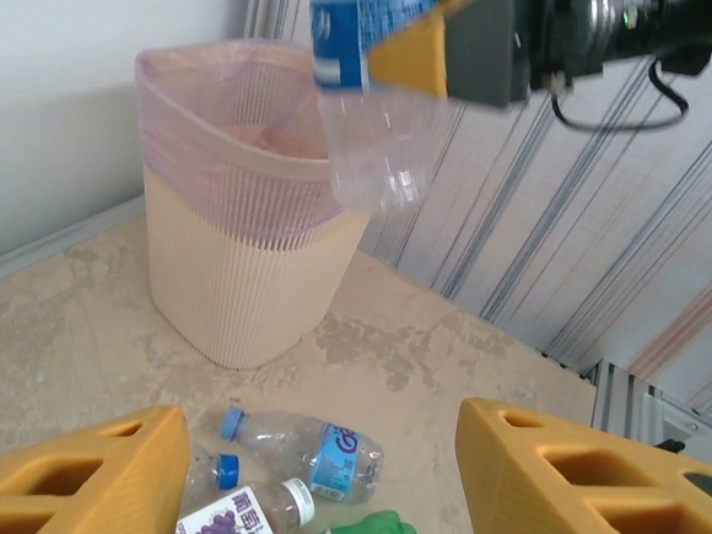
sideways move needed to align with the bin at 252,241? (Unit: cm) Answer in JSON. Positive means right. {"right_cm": -5.9}
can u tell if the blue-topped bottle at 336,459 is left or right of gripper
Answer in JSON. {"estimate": "right"}
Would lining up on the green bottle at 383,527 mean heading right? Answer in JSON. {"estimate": true}
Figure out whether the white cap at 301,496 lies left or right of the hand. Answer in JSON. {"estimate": "left"}
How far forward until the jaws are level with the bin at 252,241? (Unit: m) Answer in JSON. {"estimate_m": 0.321}
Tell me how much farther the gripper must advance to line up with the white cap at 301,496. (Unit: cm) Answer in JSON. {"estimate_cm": 21.7}
